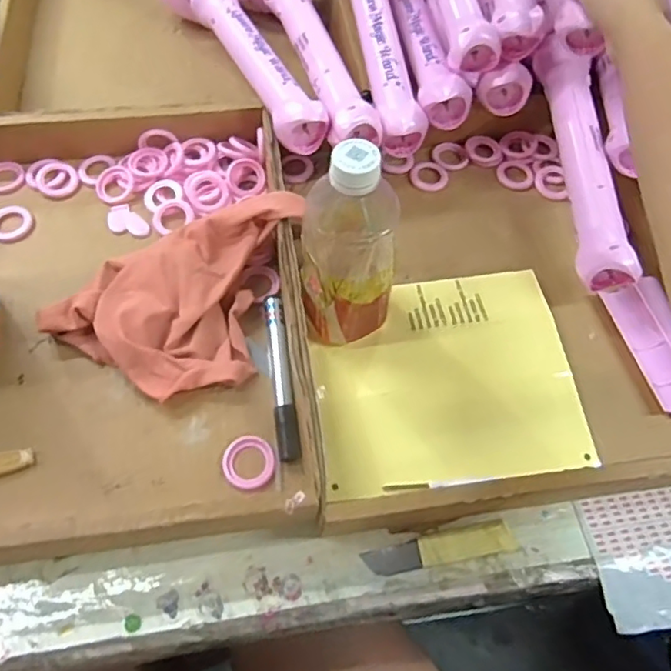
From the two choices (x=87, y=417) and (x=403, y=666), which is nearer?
(x=87, y=417)

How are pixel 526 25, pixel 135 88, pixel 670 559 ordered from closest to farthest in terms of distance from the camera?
pixel 670 559 → pixel 526 25 → pixel 135 88

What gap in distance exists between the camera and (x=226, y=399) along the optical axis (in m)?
0.47

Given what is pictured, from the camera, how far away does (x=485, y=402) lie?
478mm

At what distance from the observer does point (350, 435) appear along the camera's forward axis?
1.512ft

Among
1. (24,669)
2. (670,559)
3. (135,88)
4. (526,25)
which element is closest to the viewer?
(24,669)

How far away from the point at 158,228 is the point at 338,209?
18.6 centimetres

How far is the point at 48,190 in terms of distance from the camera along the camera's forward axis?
0.54 metres

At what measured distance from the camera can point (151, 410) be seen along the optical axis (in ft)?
1.51

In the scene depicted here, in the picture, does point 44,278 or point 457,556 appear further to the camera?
point 44,278

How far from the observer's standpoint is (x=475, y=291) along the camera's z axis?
52.2 centimetres

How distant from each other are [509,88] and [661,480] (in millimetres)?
357

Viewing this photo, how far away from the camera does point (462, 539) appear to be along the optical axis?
1.441 feet

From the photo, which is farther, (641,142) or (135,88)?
(135,88)

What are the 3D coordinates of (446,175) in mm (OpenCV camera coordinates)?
(111, -163, 588)

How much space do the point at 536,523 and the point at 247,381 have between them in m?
0.23

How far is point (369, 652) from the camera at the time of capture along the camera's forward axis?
0.56 meters

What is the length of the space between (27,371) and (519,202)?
1.525 feet

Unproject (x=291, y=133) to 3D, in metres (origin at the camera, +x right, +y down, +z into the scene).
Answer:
(-0.040, -0.181, 0.510)

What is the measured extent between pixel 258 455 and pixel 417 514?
12.2 centimetres

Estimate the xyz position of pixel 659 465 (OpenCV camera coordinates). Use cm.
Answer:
(21.7, 8.4, 42.1)

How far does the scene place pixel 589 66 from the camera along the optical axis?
1.833 ft

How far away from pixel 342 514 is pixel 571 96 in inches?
16.80
